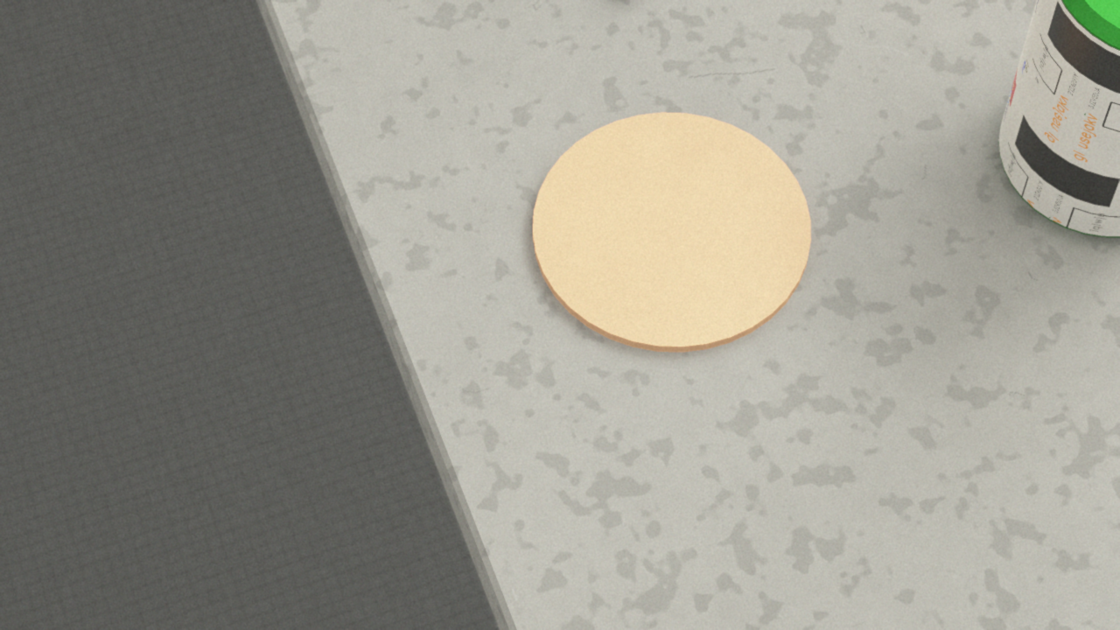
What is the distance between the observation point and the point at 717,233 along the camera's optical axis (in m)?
0.791

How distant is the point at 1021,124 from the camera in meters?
0.777

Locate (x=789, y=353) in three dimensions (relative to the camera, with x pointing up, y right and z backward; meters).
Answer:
(-0.013, 0.079, -0.771)

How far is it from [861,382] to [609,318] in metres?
0.089

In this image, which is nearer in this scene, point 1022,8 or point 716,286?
point 716,286

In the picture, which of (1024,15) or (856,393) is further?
(1024,15)

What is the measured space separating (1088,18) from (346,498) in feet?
3.655

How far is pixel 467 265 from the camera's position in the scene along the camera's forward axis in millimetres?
789

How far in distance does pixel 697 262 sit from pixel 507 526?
0.391 feet

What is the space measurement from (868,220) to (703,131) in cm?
6.8

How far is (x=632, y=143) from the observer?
2.660 ft

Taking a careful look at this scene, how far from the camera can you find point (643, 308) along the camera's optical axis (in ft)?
2.545

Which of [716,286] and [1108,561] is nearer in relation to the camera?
[1108,561]

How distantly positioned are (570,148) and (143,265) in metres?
1.101

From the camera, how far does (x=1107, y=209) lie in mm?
775

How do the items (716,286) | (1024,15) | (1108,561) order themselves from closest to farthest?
(1108,561) → (716,286) → (1024,15)

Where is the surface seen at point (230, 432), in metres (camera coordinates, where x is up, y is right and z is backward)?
(-0.093, -0.261, -1.775)

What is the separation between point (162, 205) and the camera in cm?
188.5

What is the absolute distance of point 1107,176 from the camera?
759 mm

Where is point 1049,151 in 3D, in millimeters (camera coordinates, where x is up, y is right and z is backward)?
(56, 167, -767)

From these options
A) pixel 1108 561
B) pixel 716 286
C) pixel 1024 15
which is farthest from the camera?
pixel 1024 15

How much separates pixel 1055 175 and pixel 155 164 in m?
1.247

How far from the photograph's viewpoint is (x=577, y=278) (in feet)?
2.565
